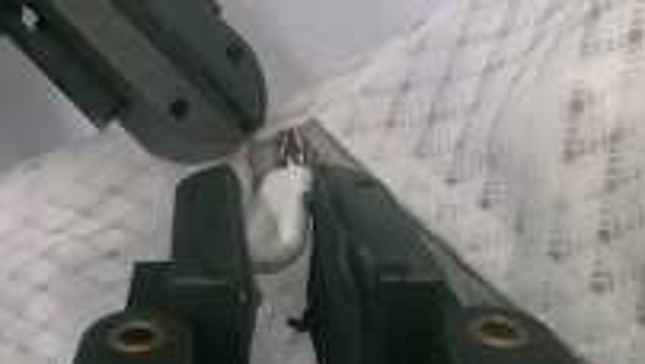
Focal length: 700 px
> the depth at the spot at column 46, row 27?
0.109 m
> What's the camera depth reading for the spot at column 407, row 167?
0.104 m
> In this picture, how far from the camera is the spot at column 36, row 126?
0.200 m
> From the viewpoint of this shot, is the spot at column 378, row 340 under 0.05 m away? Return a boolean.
false
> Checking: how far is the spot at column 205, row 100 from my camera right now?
0.115 m
